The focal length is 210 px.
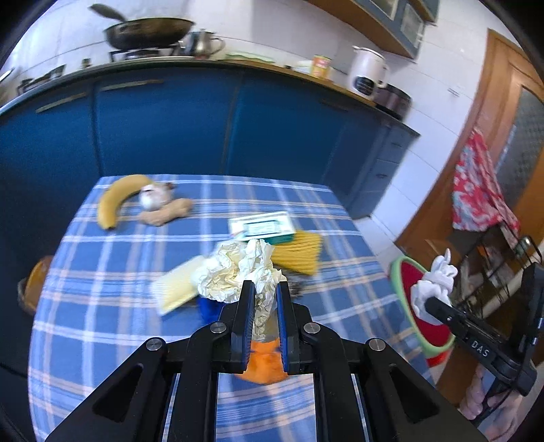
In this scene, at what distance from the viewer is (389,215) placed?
4.593ft

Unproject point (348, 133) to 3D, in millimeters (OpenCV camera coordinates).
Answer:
(350, -423, 782)

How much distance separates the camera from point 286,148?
0.70 meters

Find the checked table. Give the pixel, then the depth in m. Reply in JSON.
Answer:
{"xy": [102, 306], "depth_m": 0.181}

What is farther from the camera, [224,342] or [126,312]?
[126,312]

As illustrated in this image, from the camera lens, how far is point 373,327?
249 millimetres

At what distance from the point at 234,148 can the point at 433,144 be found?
1275 millimetres

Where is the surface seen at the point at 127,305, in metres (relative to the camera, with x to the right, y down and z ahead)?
(-0.164, 0.086, 0.195)

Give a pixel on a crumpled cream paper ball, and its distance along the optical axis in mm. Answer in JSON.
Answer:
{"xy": [235, 269], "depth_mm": 126}

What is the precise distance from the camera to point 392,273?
34.4 centimetres

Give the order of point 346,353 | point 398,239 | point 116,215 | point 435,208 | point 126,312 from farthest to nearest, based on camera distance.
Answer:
point 398,239, point 435,208, point 116,215, point 126,312, point 346,353

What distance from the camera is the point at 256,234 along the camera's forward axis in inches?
11.66

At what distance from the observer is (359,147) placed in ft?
2.90

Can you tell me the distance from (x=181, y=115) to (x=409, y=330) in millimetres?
672

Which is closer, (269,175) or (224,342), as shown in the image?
(224,342)

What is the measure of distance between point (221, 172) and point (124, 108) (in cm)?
37.0

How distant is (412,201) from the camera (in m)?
1.21

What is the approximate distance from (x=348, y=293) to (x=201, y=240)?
0.23 meters

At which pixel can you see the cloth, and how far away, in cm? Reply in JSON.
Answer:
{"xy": [435, 286], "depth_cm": 17.1}

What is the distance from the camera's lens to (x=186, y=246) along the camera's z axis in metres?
0.28

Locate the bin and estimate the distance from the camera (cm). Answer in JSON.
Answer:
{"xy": [412, 275], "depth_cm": 43.6}
